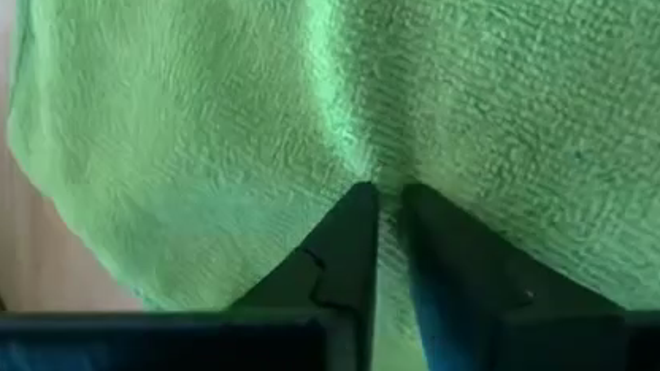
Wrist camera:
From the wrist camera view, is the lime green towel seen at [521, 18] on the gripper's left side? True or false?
false
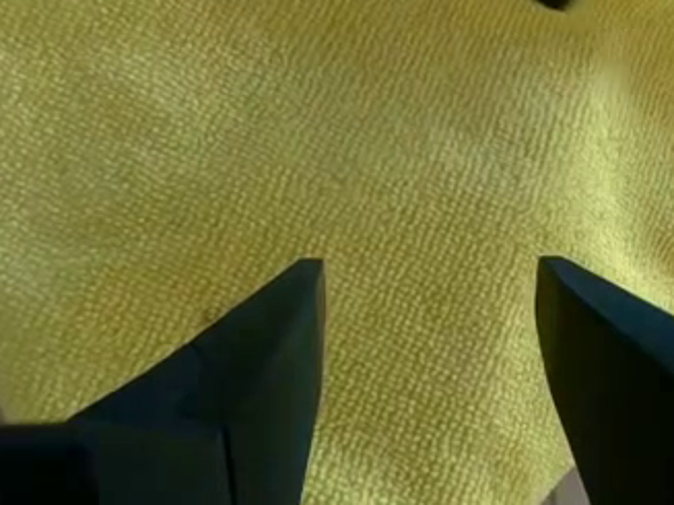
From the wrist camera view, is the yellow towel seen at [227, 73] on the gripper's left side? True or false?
true
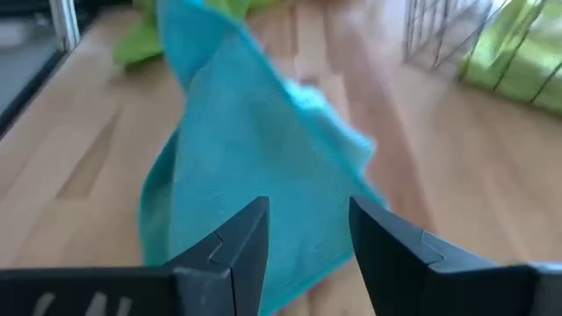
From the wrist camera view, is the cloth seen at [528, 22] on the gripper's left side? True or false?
false
